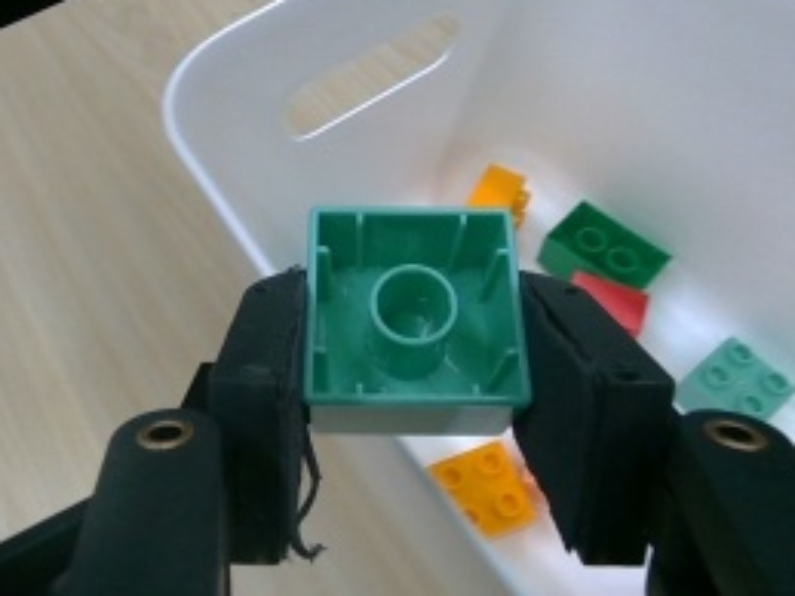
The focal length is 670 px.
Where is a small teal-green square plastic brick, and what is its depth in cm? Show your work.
Pixel: (446, 317)
Endpoints: (417, 210), (417, 431)
Size in the image = 431 - 210 = 221 px
Physical size ≈ 3.2 cm
Distance = focal length × physical size / size in the image = 670 × 3.2 / 221 = 9.7 cm
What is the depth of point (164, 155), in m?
0.38
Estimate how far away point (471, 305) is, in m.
0.10
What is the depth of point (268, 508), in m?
0.07
